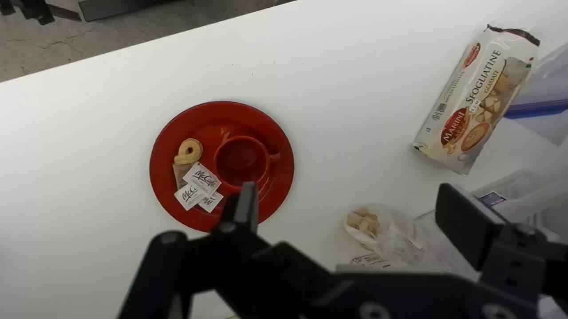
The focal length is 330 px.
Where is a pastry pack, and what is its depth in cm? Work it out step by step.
Pixel: (479, 100)
Edge pixels: (439, 162), (517, 28)
Size in pixels = sqrt((517 - 439)**2 + (162 - 28)**2) = 155 px
True size ~ 27.1 cm
Distance from the camera = focal length * true size / size in pixels = 330 * 27.1 / 155 = 57.7 cm
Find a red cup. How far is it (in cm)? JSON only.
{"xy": [242, 160], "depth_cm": 59.2}
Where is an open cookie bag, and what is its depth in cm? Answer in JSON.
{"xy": [363, 222], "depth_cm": 66.9}
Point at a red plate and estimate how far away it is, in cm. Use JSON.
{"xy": [271, 195], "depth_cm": 62.6}
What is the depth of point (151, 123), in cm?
56.5
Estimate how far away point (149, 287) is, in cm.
8.5
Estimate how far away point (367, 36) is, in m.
0.58
